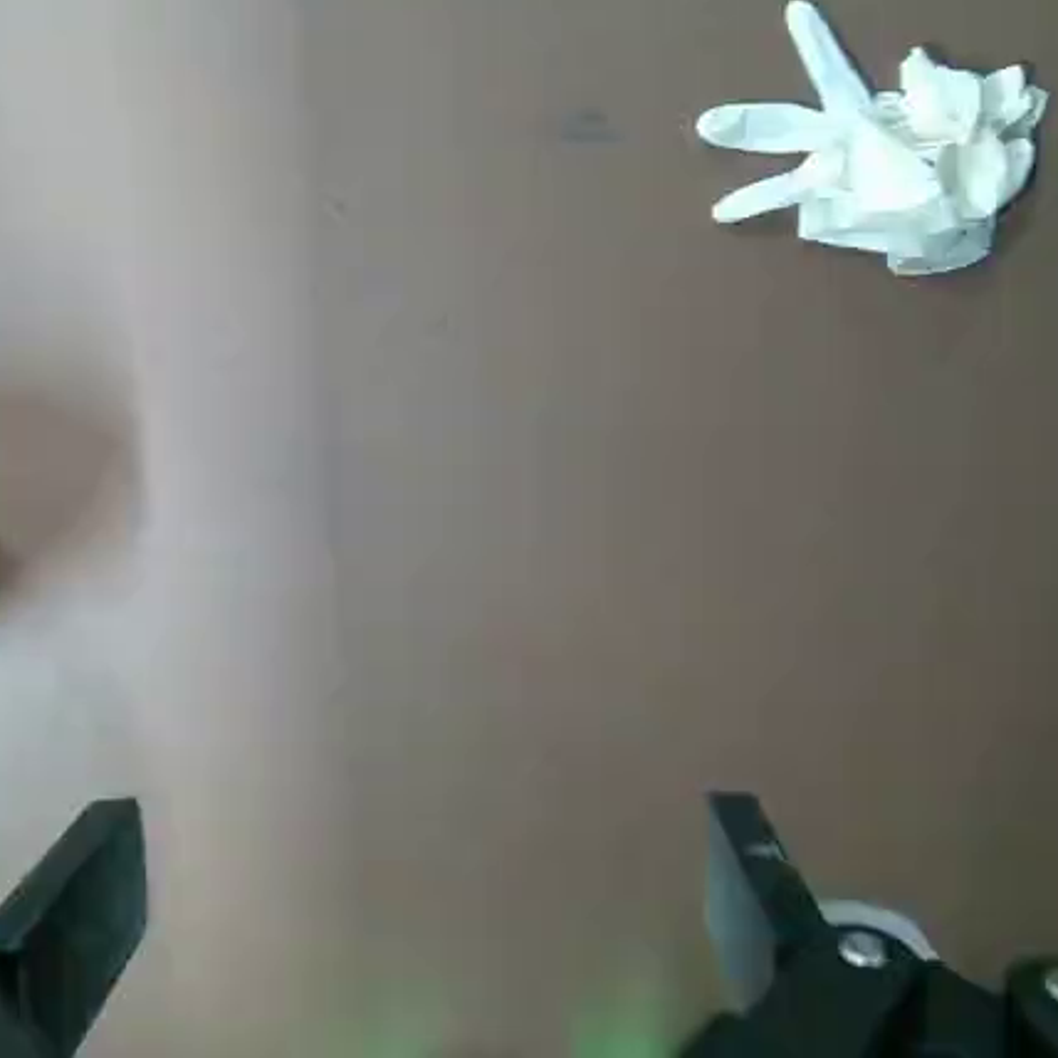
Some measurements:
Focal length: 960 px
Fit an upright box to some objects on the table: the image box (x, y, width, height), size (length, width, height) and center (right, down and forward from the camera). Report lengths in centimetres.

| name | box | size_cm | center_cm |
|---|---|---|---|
| white glove | [697, 0, 351, 274] | [19.6, 13.5, 3.8] | [21.0, -23.5, 57.9] |

